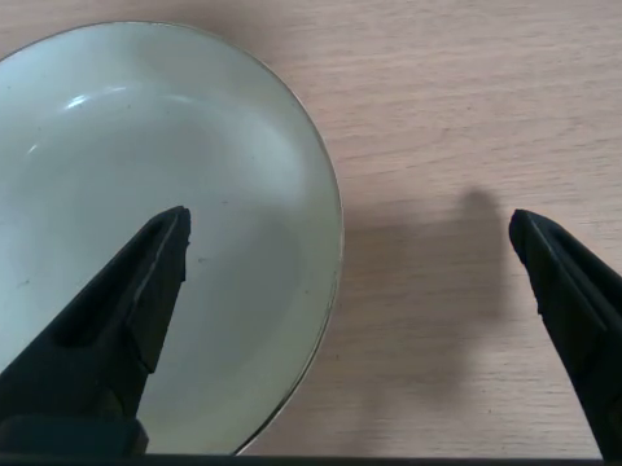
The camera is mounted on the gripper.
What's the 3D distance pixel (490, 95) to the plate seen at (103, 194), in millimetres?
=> Taking depth into account, pixel (490, 95) and the plate seen at (103, 194) are 161 mm apart.
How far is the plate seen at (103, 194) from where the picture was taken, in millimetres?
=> The distance from the camera to the plate seen at (103, 194) is 179 mm.
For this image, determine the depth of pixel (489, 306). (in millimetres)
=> The estimated depth of pixel (489, 306) from the camera is 145 mm.
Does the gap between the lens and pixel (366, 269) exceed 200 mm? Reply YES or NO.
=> NO
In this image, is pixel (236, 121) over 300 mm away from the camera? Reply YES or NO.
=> NO
